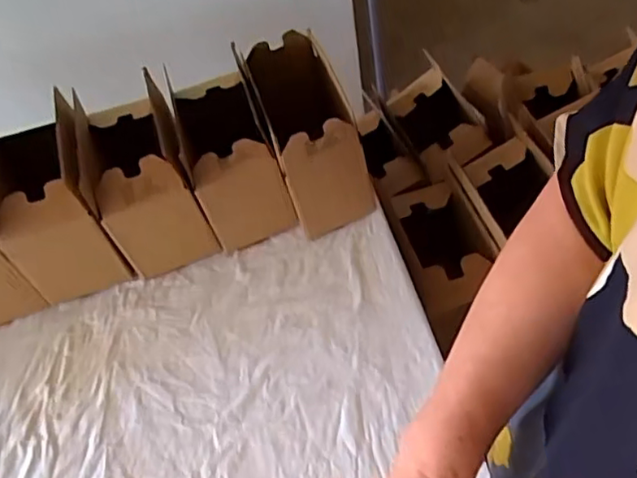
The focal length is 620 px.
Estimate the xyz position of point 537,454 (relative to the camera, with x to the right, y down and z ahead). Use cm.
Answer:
(13.0, 12.8, 35.3)

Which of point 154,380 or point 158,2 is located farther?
point 158,2

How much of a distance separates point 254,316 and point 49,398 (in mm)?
255

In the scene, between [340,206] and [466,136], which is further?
[466,136]

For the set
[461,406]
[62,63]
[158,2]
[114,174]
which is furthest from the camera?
[62,63]

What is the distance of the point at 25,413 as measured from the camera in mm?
789

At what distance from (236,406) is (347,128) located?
35.0 centimetres

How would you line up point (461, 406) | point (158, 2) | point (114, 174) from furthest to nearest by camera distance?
point (158, 2) → point (114, 174) → point (461, 406)

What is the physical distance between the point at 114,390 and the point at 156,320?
0.099 m

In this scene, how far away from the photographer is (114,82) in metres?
1.175

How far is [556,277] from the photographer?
0.364 m

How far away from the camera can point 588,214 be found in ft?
1.207

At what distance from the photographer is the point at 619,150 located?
0.319 m

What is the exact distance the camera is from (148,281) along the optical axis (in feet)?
2.821

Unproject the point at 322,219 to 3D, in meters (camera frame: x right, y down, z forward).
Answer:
(0.007, -0.025, 0.826)

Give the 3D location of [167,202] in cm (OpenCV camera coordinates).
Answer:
(-17.9, -4.5, 77.6)

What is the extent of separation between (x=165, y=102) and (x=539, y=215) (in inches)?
24.45

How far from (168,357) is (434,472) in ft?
1.650

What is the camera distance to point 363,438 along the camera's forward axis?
0.656 m

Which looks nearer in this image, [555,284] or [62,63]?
[555,284]

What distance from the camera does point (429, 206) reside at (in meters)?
0.944

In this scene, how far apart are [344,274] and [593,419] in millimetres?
532

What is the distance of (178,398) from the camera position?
742 millimetres
